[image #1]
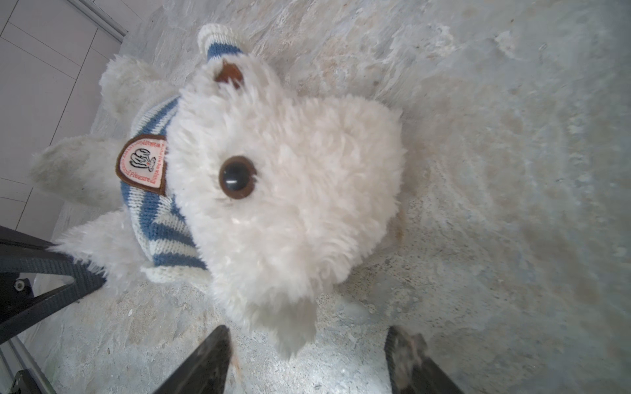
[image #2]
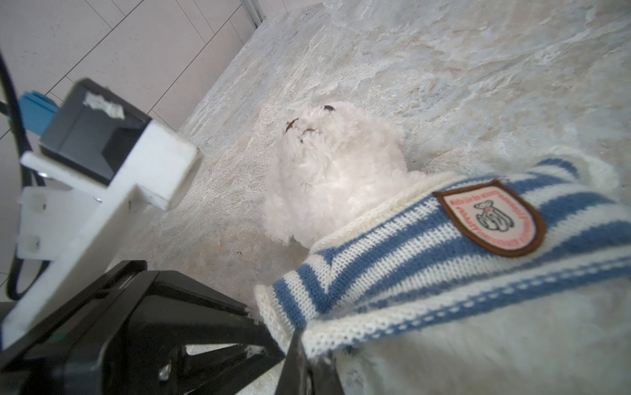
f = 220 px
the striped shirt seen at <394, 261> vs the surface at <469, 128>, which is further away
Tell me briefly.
Looks like the surface at <469, 128>.
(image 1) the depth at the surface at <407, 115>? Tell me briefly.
Somewhere near 161 millimeters.
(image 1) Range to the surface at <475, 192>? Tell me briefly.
Roughly 130 millimeters from the viewpoint.
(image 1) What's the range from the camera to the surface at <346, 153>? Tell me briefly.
About 96 millimeters from the camera.
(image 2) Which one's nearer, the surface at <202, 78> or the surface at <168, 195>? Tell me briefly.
The surface at <168, 195>, it seems.
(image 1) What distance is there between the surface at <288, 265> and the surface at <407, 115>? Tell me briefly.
My estimate is 136 millimeters.
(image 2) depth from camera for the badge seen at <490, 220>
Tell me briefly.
The badge seen at <490, 220> sits about 94 millimeters away.
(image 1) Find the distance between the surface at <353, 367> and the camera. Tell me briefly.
I'd estimate 139 millimeters.
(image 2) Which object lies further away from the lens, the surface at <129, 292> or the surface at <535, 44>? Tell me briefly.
The farther one is the surface at <535, 44>.
